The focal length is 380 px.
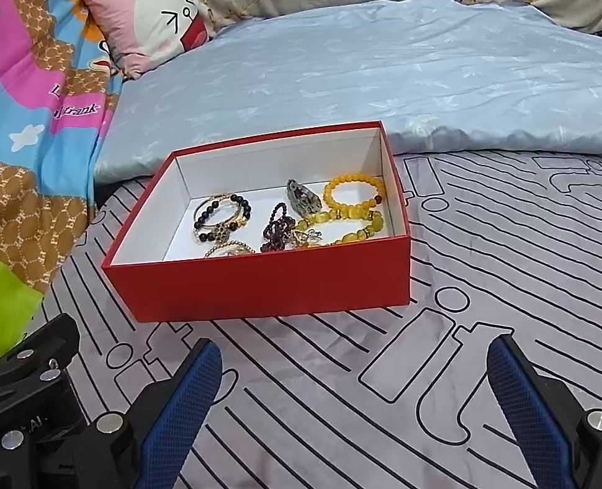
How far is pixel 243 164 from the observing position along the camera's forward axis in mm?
405

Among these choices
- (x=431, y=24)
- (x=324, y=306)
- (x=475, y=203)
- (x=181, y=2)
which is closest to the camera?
(x=324, y=306)

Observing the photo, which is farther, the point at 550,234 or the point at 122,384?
the point at 550,234

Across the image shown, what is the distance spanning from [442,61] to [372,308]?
0.517 meters

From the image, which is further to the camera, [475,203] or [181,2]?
[181,2]

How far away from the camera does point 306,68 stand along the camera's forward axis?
62.4 cm

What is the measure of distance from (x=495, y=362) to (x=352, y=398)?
147 mm

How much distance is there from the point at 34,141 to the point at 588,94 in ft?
2.812

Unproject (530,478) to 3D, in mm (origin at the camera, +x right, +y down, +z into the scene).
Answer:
(124, 134, 159)

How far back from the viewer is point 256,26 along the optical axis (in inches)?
37.91

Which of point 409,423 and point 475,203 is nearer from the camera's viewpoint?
point 409,423

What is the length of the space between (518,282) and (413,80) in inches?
14.98

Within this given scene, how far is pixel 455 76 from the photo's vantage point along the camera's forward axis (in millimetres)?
523

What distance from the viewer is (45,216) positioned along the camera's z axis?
0.462m

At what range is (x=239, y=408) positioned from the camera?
0.772 ft

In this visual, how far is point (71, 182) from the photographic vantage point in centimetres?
47.0

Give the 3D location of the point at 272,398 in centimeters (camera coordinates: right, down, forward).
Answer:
(-2.0, 9.9, 23.7)

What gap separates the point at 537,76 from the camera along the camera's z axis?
507 millimetres

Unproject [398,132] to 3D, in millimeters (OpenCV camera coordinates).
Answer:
(107, -126, 408)

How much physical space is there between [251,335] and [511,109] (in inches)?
16.22

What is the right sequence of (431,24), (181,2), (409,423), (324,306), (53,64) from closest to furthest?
(409,423)
(324,306)
(53,64)
(431,24)
(181,2)

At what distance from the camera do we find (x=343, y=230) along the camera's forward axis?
34.4cm

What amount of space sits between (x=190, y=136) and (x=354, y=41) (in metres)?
0.474
